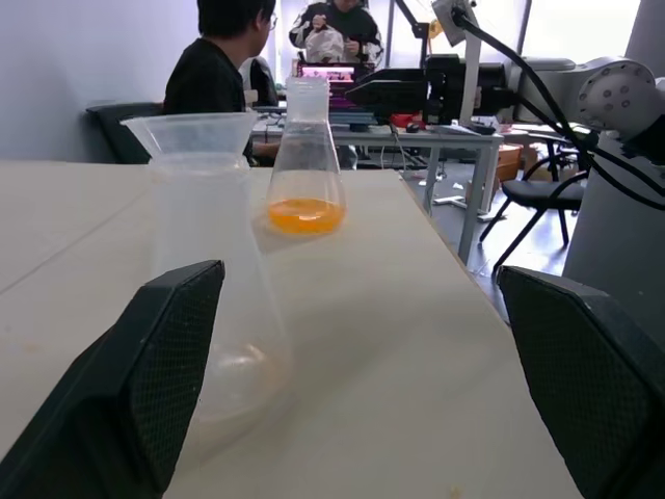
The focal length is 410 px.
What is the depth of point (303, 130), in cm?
37.9
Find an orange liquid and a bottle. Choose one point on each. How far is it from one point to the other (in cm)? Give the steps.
Orange liquid: pixel (294, 215), depth ≈ 43.1 cm
Bottle: pixel (306, 192), depth ≈ 41.2 cm
Gap across the image ≈ 2.5 cm
Depth gap = 43.1 − 41.2 = 1.9 cm
Distance = √(gap across the image² + depth gap²) = √(2.5² + 1.9²) = 3.1 cm
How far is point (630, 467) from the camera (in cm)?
6.0
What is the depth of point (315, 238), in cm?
44.8
